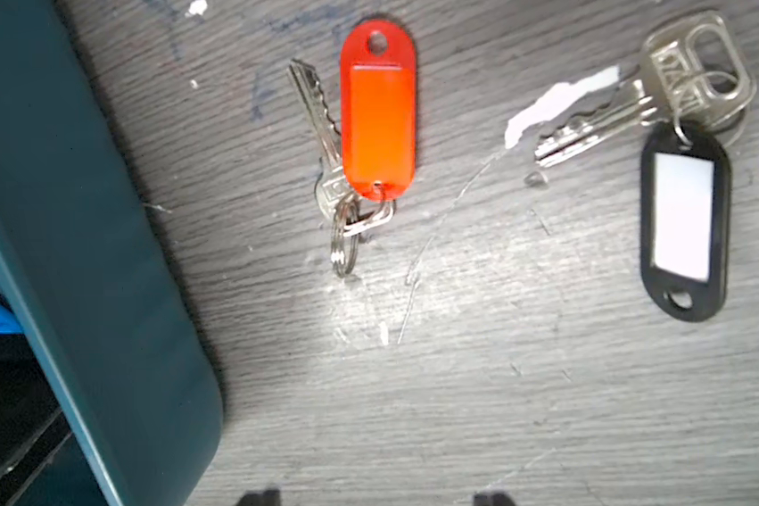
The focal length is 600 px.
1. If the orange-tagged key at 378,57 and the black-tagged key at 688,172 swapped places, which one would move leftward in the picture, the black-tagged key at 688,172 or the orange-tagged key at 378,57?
the black-tagged key
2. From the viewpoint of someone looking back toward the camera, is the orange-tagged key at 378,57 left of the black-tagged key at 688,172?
no
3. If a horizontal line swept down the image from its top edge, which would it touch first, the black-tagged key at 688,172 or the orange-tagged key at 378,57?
the orange-tagged key
